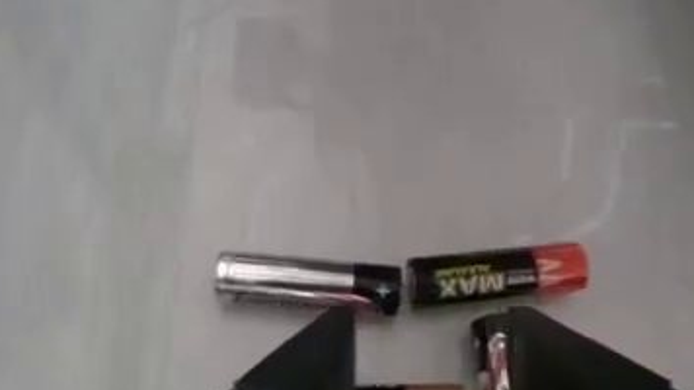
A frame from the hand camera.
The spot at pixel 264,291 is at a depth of 165 millimeters.
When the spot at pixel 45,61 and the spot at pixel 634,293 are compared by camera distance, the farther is the spot at pixel 45,61.
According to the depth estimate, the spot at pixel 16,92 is 202 millimeters from the camera.
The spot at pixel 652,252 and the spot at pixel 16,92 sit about 201 millimeters from each other.
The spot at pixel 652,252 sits 186 millimeters from the camera.
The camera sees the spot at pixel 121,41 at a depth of 214 millimeters.
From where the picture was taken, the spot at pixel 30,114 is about 199 millimeters away.
